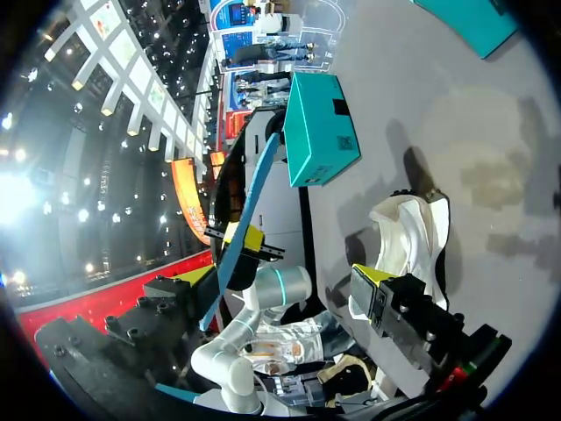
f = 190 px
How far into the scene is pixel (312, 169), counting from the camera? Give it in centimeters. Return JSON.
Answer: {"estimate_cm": 55.1}
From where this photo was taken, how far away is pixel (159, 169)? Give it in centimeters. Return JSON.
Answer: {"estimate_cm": 591.5}
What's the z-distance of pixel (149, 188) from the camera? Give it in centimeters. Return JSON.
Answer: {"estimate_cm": 545.8}
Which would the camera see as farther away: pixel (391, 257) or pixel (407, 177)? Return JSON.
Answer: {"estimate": "pixel (407, 177)"}
